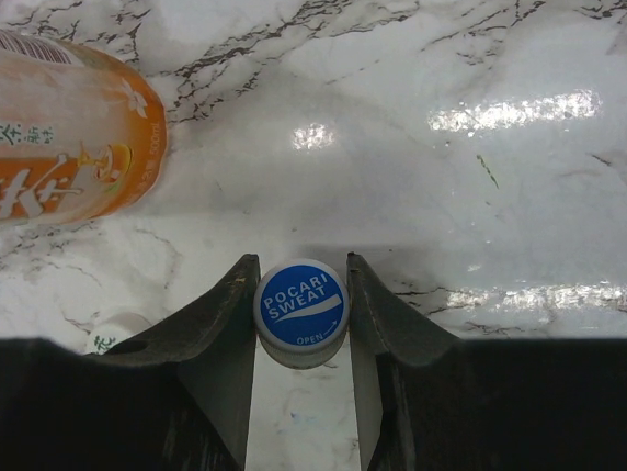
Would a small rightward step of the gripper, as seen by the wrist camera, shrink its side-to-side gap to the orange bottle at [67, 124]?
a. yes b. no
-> b
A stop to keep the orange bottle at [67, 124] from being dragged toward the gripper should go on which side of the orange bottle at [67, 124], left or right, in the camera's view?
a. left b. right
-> b
